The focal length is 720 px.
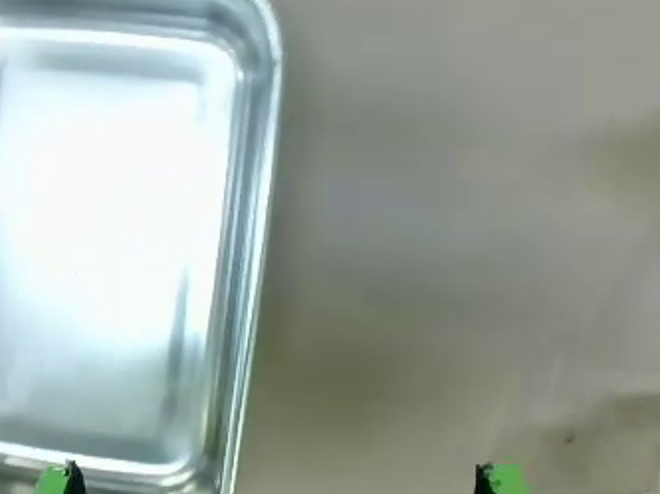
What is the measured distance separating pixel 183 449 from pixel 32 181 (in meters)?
0.112

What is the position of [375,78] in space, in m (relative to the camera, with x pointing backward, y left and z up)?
(-0.246, -0.017, 0.059)

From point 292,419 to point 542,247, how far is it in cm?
11.1

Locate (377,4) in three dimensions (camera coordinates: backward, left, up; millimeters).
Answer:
(-243, -18, 85)

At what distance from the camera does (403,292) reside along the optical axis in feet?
0.832

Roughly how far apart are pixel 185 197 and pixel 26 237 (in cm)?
5.9

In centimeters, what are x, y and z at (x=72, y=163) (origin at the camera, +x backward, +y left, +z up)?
(-23.8, 8.9, 3.0)

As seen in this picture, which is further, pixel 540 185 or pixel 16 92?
pixel 540 185

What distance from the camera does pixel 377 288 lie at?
253 millimetres

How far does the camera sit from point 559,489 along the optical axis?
0.267 meters

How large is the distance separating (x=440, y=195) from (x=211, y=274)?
0.085 metres

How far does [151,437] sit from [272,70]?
0.137 meters

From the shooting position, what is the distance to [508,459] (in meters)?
0.264

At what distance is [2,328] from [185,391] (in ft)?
0.234

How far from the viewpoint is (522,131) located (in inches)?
9.94

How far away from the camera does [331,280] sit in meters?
0.251

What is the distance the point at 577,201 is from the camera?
0.256 m

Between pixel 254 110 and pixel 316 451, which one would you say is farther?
pixel 316 451

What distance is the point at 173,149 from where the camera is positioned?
0.241m

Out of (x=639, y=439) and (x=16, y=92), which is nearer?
(x=16, y=92)

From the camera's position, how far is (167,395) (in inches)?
9.79
